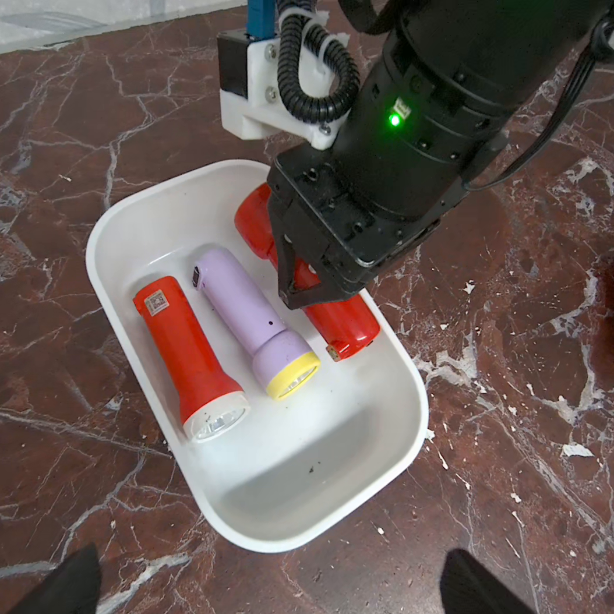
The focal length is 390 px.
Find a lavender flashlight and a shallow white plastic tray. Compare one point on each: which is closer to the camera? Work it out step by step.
Lavender flashlight: at (285, 362), depth ~ 27.7 cm
Shallow white plastic tray: at (320, 447), depth ~ 30.5 cm
Depths: 27.7 < 30.5
Closer: lavender flashlight
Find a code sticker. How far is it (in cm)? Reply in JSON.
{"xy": [157, 302], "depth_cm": 29.2}
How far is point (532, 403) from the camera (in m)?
0.344
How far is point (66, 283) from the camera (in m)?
0.322
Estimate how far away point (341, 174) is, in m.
0.184
